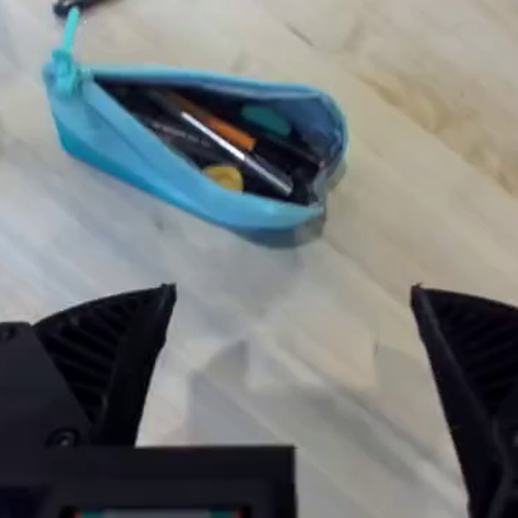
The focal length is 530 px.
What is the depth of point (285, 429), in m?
0.409
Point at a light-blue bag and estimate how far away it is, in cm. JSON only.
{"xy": [104, 135], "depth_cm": 39.0}
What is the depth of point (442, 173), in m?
0.457
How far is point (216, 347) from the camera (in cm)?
41.7
